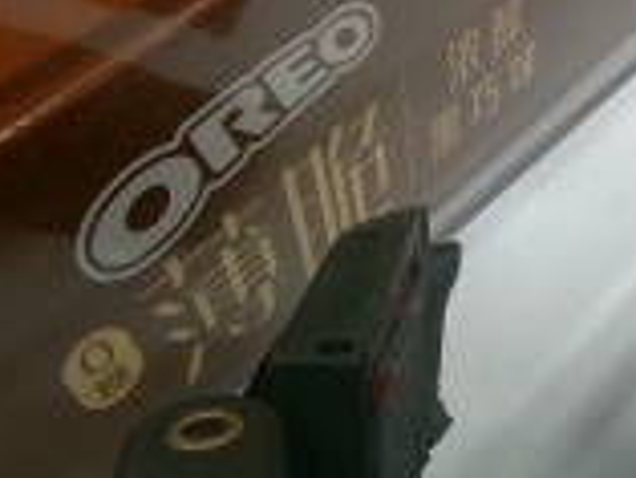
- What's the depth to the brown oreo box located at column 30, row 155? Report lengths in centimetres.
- 8.3 centimeters
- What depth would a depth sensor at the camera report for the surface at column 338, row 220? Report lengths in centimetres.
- 11.3 centimeters
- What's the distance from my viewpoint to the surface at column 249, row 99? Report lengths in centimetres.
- 9.7 centimeters
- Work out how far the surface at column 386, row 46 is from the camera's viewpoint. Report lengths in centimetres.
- 10.8 centimeters
